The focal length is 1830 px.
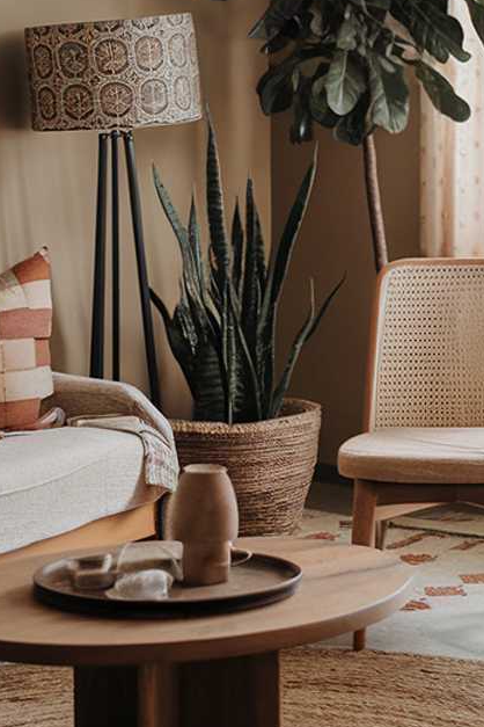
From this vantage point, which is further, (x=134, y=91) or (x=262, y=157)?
(x=262, y=157)

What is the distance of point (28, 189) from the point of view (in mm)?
5165

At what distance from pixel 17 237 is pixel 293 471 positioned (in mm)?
1018

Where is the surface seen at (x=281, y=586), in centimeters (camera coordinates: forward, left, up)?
(312, -7, -38)

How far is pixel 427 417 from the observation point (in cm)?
472

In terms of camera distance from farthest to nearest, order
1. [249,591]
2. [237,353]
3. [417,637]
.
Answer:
[237,353], [417,637], [249,591]

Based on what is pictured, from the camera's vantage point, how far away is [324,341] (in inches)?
240

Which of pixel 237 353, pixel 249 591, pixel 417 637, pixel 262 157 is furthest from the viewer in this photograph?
pixel 262 157

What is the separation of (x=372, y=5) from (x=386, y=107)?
0.29 meters

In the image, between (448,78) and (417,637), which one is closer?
(417,637)

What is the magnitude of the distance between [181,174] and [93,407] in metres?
1.28

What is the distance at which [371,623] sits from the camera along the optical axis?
3.04 meters

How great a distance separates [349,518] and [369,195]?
98 centimetres

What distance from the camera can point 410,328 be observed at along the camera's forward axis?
4.73 metres

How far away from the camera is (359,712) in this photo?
149 inches

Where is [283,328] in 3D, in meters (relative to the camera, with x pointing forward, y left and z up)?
(6.14, -0.14, 0.12)

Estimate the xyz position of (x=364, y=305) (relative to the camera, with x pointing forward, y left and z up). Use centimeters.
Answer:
(597, -40, 19)

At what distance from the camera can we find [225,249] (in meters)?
5.06

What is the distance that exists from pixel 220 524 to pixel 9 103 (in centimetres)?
227

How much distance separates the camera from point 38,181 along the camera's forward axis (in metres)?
5.20

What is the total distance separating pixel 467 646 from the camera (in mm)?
4276

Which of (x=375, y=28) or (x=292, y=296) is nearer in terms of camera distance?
(x=375, y=28)

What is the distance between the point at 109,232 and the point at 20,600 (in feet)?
8.13
